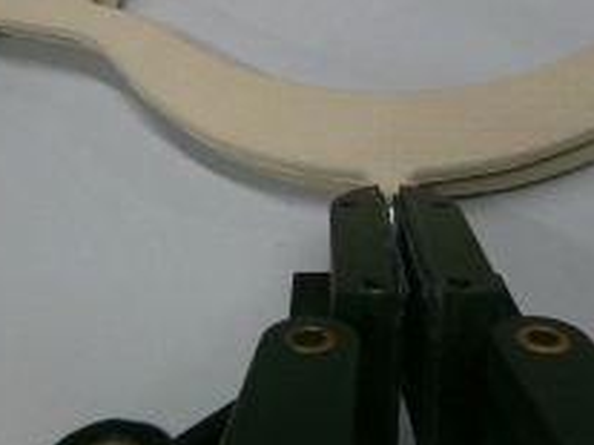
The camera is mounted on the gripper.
<question>Give me the depth of the surface at (81, 340). No need to be exact.</question>
<answer>119 millimeters.</answer>
<question>How far is the surface at (231, 116) from me, looking through this camera? No need to be exact.</question>
<answer>125 millimeters.</answer>
<question>distance from camera to the surface at (116, 271)? No need to be exact.</question>
<answer>124 millimeters.</answer>
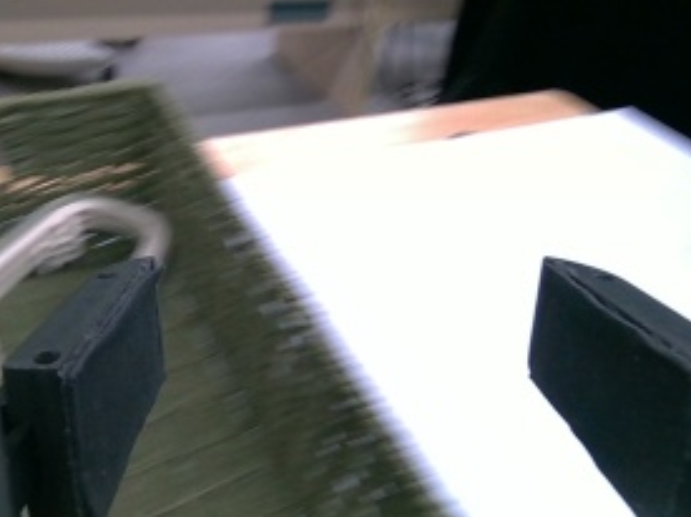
<question>Give me the depth of the surface at (239, 126). No need to be exact.</question>
<answer>1730 millimeters.</answer>
<question>How far is the surface at (232, 36) from me, looking through this camera? No need to be exact.</question>
<answer>2264 millimeters.</answer>
<question>distance from camera to the surface at (614, 18)? No need to be exact.</question>
<answer>1249 millimeters.</answer>
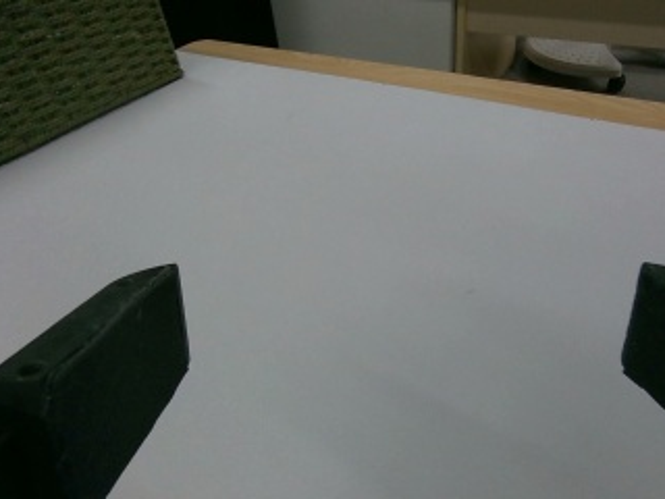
<question>Give me the depth of the surface at (661, 92). No need to be exact.</question>
<answer>1559 millimeters.</answer>
<question>How far is the surface at (599, 431) from me, looking through this camera? No need to be exact.</question>
<answer>177 millimeters.</answer>
<question>distance from camera to the surface at (308, 73)? No need to be exact.</question>
<answer>503 millimeters.</answer>
